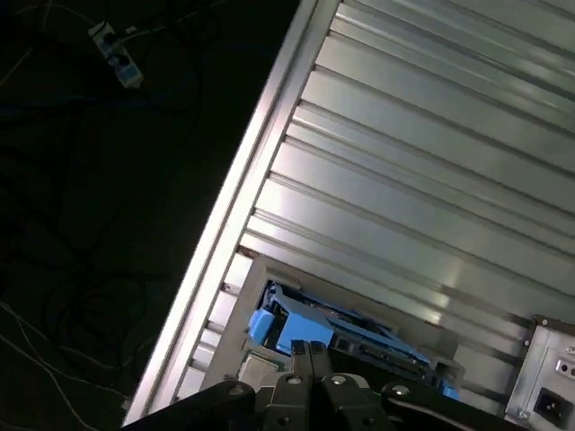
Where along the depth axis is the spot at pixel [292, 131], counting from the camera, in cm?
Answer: 35.7 centimetres
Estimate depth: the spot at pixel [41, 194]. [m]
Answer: 1.160 metres
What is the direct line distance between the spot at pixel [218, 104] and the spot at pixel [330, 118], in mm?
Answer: 931 millimetres
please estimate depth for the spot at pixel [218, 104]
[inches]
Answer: 47.3 inches
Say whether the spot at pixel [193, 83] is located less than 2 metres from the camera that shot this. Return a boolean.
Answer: True
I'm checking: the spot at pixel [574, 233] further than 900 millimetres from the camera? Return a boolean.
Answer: False
